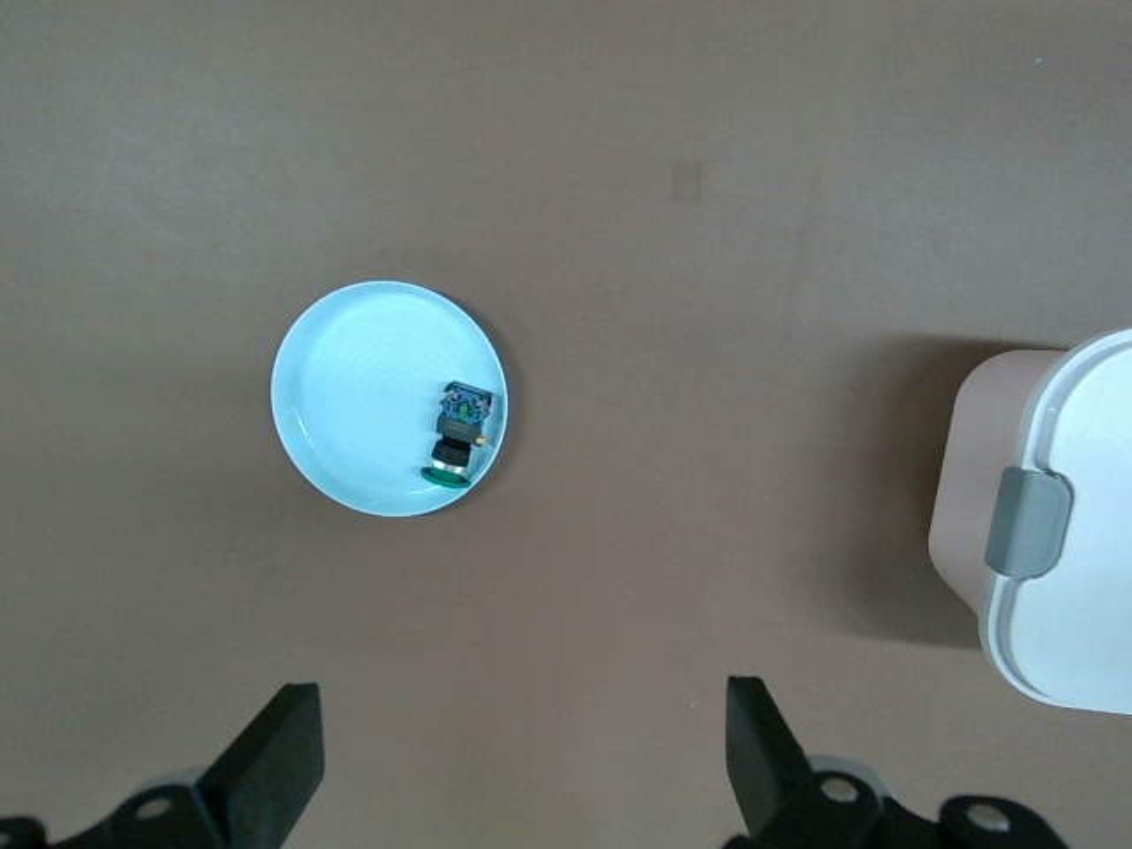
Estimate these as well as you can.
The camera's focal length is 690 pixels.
**Would the light blue plate at [345, 405] be in the half of this photo touching the neighbouring image if the neighbour went on the right?**
No

**Sliding the light blue plate at [345, 405] straight sideways out of the frame, which way is the longer trip, right or left?**
Right

